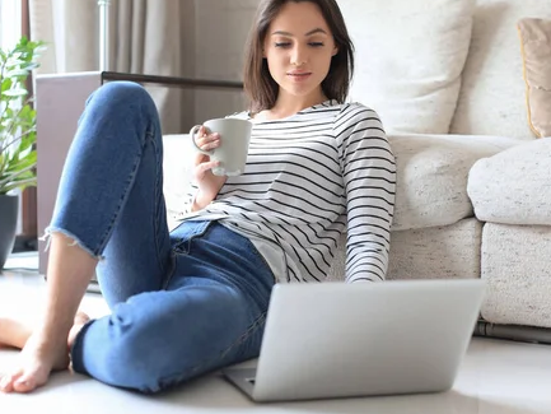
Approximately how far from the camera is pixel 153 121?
4.90 ft

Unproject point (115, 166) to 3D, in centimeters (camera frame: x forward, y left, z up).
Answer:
(143, 24, 6)

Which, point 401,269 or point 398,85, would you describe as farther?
point 398,85

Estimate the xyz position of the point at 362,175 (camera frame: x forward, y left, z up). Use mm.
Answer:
(1705, -156, 57)

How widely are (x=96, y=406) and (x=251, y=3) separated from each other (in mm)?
2450

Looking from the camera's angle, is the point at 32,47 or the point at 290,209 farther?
the point at 32,47

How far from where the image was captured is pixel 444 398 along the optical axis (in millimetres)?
1443

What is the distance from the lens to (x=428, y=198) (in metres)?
1.90

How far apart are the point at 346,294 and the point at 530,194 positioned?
26.0 inches

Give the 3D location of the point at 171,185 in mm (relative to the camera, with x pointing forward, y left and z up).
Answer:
(2369, 259, 54)

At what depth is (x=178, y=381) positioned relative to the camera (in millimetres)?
1413

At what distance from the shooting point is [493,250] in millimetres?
1873

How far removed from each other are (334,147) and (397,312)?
0.51 metres

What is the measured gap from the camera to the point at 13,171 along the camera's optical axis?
287cm

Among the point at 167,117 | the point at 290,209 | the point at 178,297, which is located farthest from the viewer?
the point at 167,117

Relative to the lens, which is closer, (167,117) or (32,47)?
(32,47)

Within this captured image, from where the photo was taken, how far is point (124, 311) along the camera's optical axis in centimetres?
136

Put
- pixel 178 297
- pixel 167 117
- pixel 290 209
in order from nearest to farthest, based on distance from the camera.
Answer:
pixel 178 297, pixel 290 209, pixel 167 117

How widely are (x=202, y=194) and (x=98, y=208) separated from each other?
0.34 metres

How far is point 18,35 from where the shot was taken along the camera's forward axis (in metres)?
3.44

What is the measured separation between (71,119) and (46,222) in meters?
0.30

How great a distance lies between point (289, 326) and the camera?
127 centimetres

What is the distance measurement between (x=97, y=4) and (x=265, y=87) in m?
1.67
